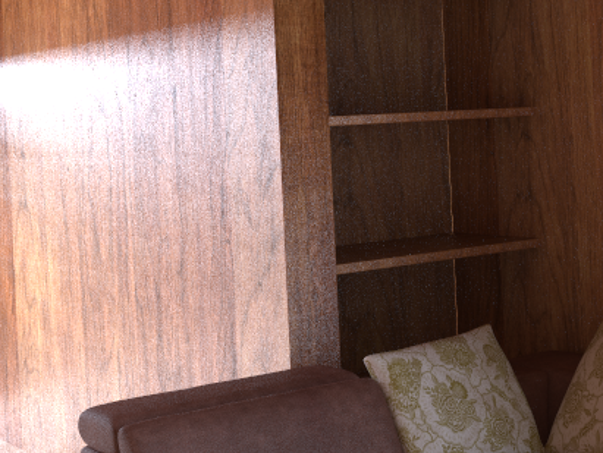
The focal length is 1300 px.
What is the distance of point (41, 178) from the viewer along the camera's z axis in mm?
4659

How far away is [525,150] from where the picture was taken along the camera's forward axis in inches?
146

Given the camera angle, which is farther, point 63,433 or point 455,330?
point 63,433

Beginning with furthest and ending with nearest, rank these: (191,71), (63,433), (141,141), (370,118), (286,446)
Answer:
(63,433), (141,141), (191,71), (370,118), (286,446)

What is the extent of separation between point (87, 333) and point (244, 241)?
114 cm

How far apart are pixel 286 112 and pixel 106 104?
1057 mm

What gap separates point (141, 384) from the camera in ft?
13.3

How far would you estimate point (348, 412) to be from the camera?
296 cm

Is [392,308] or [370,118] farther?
[392,308]

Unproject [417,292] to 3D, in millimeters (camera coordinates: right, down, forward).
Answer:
(355, 202, 3999)

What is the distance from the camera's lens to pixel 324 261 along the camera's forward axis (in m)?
3.33

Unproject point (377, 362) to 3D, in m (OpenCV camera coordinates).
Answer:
(0.18, 0.32, 3.07)

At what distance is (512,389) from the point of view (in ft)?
10.4

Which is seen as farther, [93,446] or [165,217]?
[165,217]

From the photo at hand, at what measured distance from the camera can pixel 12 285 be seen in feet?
16.4

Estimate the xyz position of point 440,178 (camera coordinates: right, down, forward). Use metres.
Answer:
(0.43, -0.15, 4.03)

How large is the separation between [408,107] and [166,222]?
0.79 metres

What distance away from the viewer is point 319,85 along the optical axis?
3295 millimetres

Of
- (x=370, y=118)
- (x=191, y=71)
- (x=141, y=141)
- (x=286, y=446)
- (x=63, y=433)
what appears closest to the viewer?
(x=286, y=446)

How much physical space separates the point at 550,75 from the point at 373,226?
28.0 inches

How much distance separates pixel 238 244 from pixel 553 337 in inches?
37.3

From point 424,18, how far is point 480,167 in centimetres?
50

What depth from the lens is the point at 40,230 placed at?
185 inches
